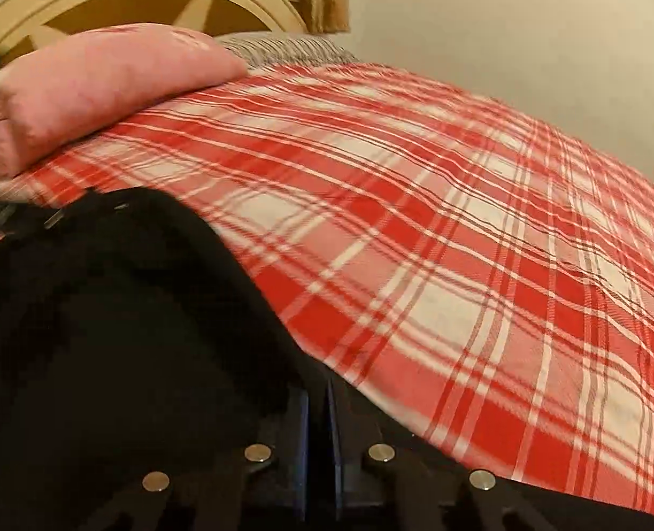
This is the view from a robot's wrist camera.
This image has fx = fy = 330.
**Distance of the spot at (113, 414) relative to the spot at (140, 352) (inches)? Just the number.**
1.6

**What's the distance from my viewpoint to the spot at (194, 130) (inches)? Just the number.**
17.5

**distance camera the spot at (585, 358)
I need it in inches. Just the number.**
7.4

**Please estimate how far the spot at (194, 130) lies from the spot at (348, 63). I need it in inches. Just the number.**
33.8

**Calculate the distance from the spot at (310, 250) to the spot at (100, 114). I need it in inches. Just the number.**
19.9

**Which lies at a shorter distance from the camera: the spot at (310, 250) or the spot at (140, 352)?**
spot at (140, 352)

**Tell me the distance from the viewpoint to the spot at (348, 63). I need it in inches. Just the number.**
41.4

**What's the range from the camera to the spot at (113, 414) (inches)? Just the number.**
4.8

